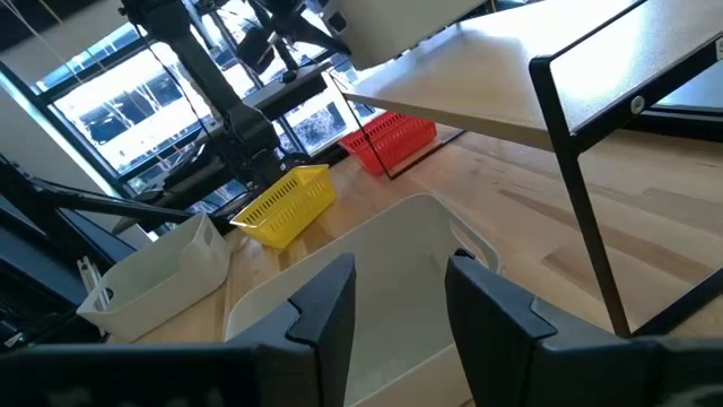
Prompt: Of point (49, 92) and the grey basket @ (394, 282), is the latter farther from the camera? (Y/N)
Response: N

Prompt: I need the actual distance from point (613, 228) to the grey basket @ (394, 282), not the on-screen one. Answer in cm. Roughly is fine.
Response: 19cm

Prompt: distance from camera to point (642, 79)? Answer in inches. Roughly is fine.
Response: 6in

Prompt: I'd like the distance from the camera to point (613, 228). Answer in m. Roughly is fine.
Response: 0.29m

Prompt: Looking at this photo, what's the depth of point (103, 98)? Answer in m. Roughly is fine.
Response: 2.36m

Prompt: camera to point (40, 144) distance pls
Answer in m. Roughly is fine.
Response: 2.23m

